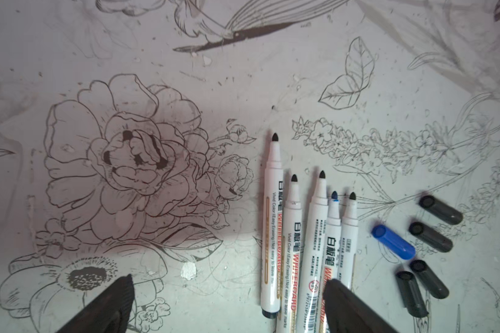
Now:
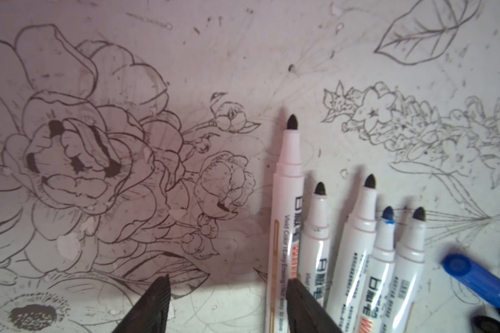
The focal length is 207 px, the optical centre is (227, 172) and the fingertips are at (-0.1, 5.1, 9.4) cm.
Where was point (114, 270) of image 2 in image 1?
[155, 237]
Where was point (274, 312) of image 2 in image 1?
[268, 263]
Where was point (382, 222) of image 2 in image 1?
[331, 200]
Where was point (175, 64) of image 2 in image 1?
[206, 101]
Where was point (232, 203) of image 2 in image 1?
[238, 188]
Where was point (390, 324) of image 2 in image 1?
[343, 273]
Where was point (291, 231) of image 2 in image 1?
[277, 203]
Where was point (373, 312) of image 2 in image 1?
[331, 261]
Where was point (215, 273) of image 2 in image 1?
[227, 240]
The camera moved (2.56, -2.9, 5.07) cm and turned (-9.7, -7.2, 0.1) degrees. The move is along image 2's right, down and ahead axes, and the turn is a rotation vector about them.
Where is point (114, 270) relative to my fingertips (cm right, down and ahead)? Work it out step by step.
In image 1: (155, 237)
Lens distortion: small
With the camera's turn undone = (155, 237) rotated by (9.7, 7.2, -0.1) degrees = (185, 199)
Shift in x = 185 − 114 = 71 px
Pixels from centre = 185 − 227 = -42 px
Depth = (focal length × move right − pixels from centre × move ahead) ÷ shift = (207 × 2.56 − (-42) × 5.07) ÷ 71 = (529.92 − (-212.94)) ÷ 71 = 742.86 ÷ 71 = 10.5 cm
Right of the camera ≈ -5.7 cm
Down from the camera ≈ 4.6 cm
Offset = (right, down, depth) − fingertips = (-5.7, 4.6, 10.5) − (-0.1, 5.1, 9.4) = (-5.6, -0.5, 1.1) cm
Between the fingers? no
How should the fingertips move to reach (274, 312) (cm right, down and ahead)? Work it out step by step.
In image 1: (268, 263)
Lens distortion: small
With the camera's turn undone = (268, 263) rotated by (9.7, 7.2, -0.1) degrees = (293, 226)
Shift in y = 226 − 312 = -86 px
Pixels from centre = 226 − 172 = 54 px
Depth = (focal length × move down − pixels from centre × move ahead) ÷ shift = (207 × (-2.9) − 54 × 5.07) ÷ (-86) = (-600.3 − 273.78) ÷ (-86) = -874.08 ÷ (-86) = 10.2 cm
Right of the camera ≈ 2.3 cm
Down from the camera ≈ 6.5 cm
Offset = (right, down, depth) − fingertips = (2.3, 6.5, 10.2) − (-0.1, 5.1, 9.4) = (2.4, 1.4, 0.8) cm
Between the fingers? maybe
